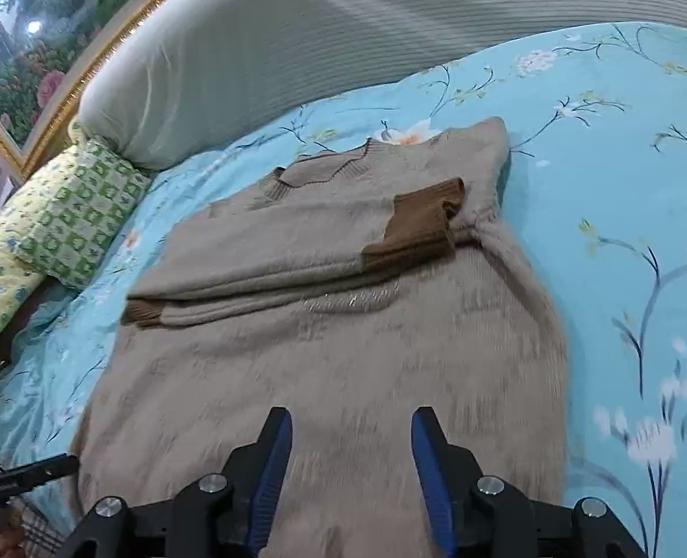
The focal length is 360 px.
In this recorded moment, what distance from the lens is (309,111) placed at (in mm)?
570

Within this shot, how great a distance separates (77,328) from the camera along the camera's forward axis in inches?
19.67

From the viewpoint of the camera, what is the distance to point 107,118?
0.641 meters

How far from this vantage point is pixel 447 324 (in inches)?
7.69

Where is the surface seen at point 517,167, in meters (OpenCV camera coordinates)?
(0.148, -0.101, 0.275)

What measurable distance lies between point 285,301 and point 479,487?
213 mm

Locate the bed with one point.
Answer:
(675, 173)

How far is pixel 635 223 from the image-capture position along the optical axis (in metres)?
0.179

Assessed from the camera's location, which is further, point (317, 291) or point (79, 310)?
point (79, 310)

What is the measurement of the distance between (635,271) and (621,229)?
0.039 metres

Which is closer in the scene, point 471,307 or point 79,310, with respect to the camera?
point 471,307

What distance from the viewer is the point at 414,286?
0.226 meters

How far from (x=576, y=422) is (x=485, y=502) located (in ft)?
0.325

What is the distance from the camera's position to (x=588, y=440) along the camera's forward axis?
0.119m

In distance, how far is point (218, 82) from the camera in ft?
1.901

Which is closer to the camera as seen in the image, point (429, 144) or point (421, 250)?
point (421, 250)

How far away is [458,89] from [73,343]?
2.312 ft

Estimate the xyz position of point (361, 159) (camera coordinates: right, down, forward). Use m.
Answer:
(0.020, -0.137, 0.393)
